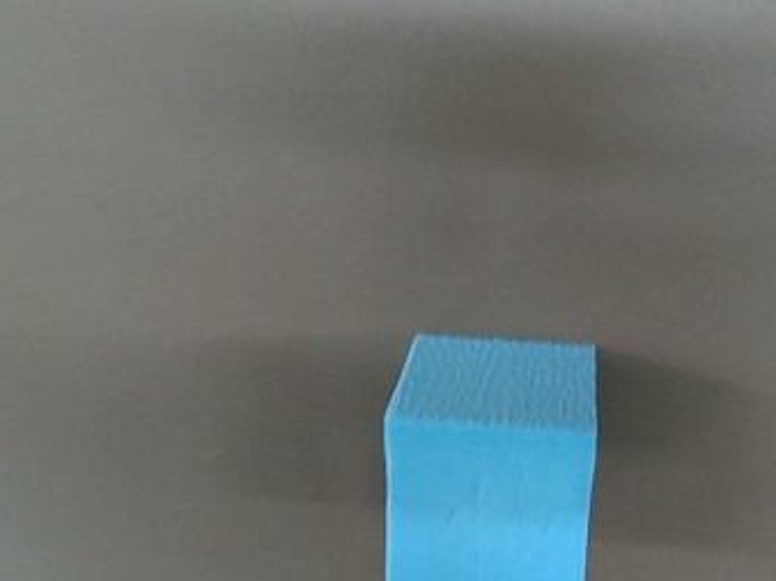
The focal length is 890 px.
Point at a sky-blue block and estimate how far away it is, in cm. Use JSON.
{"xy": [490, 419], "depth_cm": 25.2}
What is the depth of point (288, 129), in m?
0.28
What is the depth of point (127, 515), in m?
0.35
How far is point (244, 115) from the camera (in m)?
0.28
